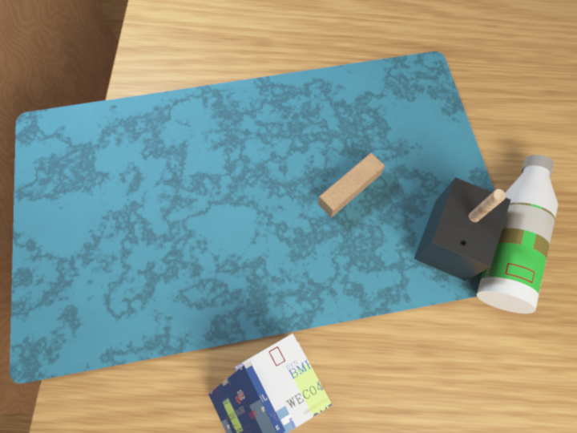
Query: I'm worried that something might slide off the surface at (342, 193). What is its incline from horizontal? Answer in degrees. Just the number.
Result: 1
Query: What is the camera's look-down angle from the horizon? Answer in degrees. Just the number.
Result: 70
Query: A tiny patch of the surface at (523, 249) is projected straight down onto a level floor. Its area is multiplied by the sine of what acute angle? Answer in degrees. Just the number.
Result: 79
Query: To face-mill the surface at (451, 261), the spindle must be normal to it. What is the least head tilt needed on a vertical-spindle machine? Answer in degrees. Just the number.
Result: 90
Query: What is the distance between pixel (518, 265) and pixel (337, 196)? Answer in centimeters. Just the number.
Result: 19.0
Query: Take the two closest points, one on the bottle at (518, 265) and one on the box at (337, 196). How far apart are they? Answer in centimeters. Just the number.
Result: 13.1
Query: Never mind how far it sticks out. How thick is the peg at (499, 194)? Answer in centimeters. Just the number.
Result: 1.1
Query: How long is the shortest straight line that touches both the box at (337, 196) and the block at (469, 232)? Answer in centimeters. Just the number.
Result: 6.9
